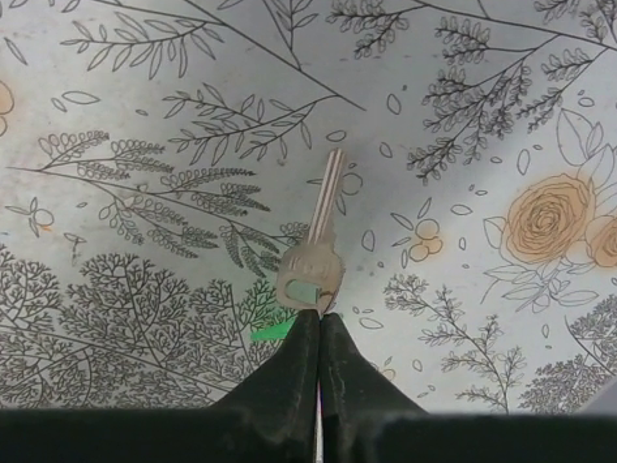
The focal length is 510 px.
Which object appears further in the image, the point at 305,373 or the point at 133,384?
the point at 133,384

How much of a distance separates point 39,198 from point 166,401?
0.308 feet

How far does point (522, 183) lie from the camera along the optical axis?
189mm

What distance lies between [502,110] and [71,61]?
0.437 feet

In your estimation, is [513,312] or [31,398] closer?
[31,398]

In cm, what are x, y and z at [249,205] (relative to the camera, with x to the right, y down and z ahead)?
(-1.9, -0.8, 17.0)

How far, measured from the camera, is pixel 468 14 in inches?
6.12

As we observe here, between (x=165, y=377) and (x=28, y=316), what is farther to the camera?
(x=165, y=377)

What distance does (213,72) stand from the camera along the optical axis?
0.15 m

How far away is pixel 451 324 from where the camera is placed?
215 mm

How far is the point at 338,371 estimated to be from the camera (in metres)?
0.09

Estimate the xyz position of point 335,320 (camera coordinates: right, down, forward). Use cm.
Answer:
(0.7, 2.3, 13.2)

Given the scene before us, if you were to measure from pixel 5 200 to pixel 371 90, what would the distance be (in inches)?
4.50

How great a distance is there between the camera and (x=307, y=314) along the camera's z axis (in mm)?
136

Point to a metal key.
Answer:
[318, 258]

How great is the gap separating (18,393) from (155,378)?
0.05m

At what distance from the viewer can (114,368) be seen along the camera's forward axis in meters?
0.19

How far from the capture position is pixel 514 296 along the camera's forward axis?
21.6cm
